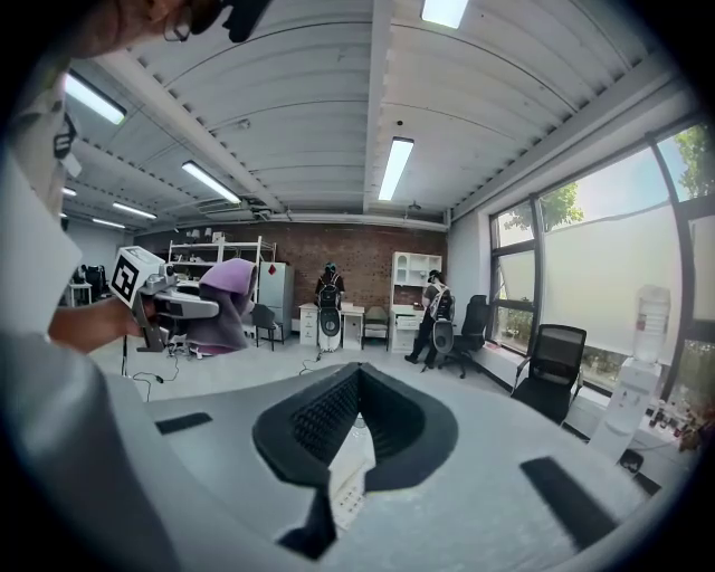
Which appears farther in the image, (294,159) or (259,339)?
(259,339)

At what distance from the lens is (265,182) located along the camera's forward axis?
8.434 feet

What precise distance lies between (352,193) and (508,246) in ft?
9.47

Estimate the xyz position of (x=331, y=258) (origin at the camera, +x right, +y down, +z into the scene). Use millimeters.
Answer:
(-610, -503, 3656)

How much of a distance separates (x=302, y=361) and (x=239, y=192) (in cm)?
345.2

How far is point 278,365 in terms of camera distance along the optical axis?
7.098 feet

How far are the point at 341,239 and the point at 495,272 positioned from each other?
310.2 cm

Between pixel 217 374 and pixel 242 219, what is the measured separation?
11.701 ft

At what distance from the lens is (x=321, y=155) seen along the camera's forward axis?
1958 millimetres

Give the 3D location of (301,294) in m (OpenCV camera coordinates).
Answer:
(-1.299, 0.295, 3.652)

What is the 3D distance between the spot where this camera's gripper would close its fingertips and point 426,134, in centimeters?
227.0

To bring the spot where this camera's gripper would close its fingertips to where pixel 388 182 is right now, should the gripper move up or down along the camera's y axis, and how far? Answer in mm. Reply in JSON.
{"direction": "up", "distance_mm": 1331}

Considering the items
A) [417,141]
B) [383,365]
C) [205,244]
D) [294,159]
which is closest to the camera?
[417,141]

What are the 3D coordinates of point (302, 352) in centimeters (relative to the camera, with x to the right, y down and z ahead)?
(-98.9, 124.6, 272.1)

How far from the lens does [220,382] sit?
1477mm

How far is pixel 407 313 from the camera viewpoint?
3045mm

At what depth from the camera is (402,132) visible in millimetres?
1464

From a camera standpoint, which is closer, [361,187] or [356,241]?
[361,187]

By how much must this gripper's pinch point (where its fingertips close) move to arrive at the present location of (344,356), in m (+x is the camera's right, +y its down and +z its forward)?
(-0.234, 1.235, 2.595)

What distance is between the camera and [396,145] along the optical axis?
1.32 m

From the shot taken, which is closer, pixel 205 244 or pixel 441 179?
pixel 441 179

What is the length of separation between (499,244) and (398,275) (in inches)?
77.80

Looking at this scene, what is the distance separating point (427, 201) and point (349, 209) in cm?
172.5

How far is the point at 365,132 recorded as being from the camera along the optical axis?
1526mm

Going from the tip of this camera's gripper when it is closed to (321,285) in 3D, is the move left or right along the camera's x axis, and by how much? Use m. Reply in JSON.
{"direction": "left", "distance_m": 0.633}

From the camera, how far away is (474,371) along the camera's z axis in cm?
212.3

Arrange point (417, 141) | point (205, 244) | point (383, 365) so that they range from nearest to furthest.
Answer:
1. point (417, 141)
2. point (383, 365)
3. point (205, 244)
